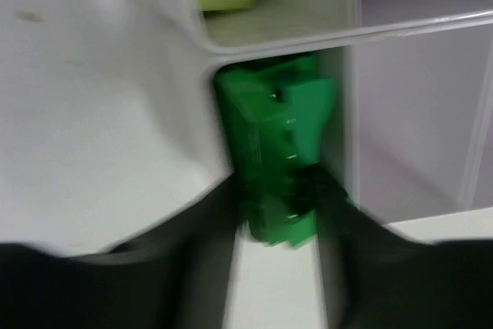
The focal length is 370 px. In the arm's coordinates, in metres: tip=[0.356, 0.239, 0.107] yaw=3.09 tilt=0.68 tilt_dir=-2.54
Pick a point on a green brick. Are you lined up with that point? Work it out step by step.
Green brick: pixel (274, 138)
Where the gripper would land if it went straight down: (275, 178)
Gap right in the image: about -0.007 m
Gap up in the image: about 0.028 m
Image right, in the arm's axes = (cos(yaw), sin(yaw)) = (cos(3.09), sin(3.09)) = (-0.999, 0.052)
Image up, in the arm's axes = (-sin(yaw), cos(yaw)) = (-0.052, -0.999)
Move = gap right * image right + gap up * image up = -0.007 * (-0.999, 0.052) + 0.028 * (-0.052, -0.999) = (0.006, -0.028) m
Target = tip + move = (0.356, 0.239) + (0.006, -0.028) = (0.362, 0.211) m
Length of the move = sqrt(0.006^2 + (-0.028)^2) = 0.029 m
Lined up (within 0.02 m)? 0.029 >= 0.02, so no
